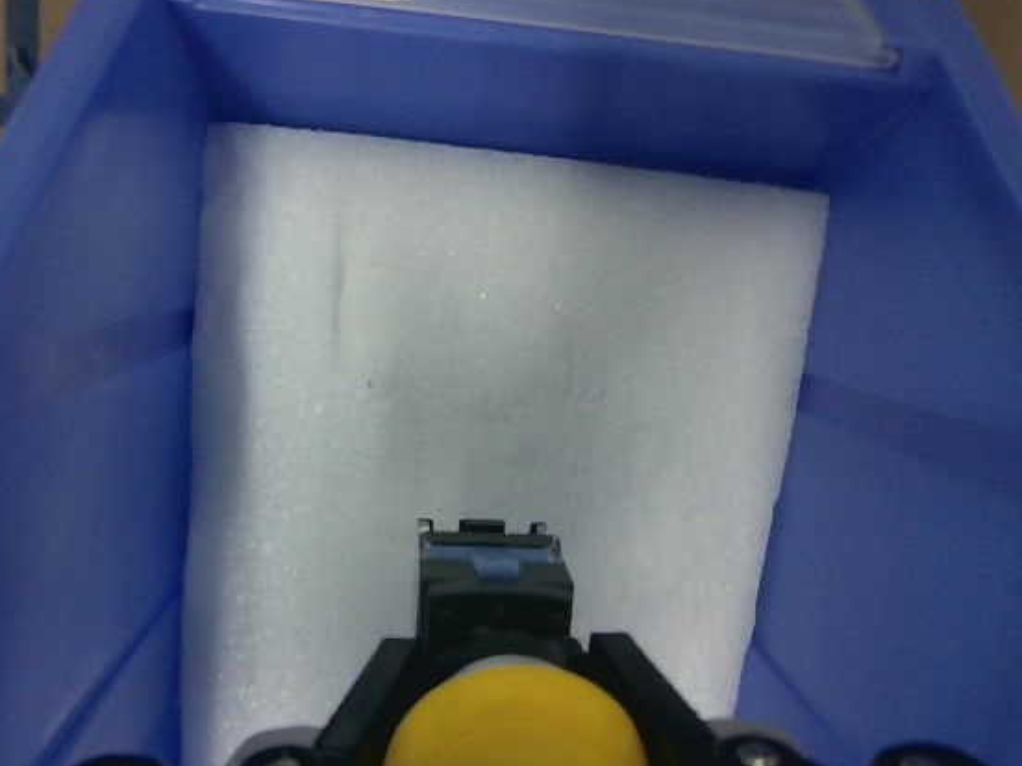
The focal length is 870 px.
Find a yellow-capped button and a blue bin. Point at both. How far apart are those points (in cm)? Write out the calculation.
Yellow-capped button: pixel (515, 755), depth ≈ 11.8 cm
Blue bin: pixel (43, 354), depth ≈ 15.4 cm
Offset across the image ≈ 9.8 cm
Depth offset = 15.4 − 11.8 = 3.6 cm
Distance = √(offset across the image² + depth offset²) = √(9.8² + 3.6²) = 10.4 cm
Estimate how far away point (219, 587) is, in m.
0.254
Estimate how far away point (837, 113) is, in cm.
20.6
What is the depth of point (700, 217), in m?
0.234
